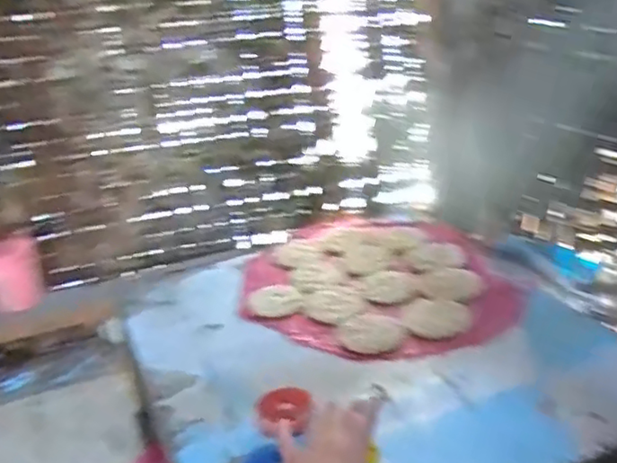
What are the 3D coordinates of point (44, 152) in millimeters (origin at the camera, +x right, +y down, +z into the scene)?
(-467, -140, 1093)

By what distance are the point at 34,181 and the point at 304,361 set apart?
65.1 cm

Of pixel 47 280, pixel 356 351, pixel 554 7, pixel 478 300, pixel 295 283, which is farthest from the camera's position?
pixel 47 280

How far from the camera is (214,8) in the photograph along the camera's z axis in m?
1.141

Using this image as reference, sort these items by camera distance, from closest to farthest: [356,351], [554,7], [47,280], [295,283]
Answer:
[356,351], [295,283], [554,7], [47,280]

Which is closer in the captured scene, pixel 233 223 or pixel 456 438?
pixel 456 438

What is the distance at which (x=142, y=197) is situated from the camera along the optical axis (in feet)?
3.936

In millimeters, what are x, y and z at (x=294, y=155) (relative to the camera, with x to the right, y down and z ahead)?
(-30, -155, 1285)

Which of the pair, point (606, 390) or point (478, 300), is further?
point (478, 300)

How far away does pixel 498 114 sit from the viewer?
4.077 feet

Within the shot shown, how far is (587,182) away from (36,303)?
0.990 metres

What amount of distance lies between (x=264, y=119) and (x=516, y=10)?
502 millimetres

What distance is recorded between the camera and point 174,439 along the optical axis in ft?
2.170

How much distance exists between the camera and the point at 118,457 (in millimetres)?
1183

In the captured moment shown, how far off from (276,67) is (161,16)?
0.245 metres

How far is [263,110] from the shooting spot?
1245 millimetres

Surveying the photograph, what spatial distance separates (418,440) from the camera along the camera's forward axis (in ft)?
2.058

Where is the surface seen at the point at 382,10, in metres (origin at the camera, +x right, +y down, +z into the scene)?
(0.141, -0.426, 1.232)

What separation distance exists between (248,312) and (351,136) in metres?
0.552

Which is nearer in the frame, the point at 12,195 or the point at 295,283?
the point at 295,283

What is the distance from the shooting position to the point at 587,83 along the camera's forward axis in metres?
1.032

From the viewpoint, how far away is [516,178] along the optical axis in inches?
48.93

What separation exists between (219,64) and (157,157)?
0.256 metres
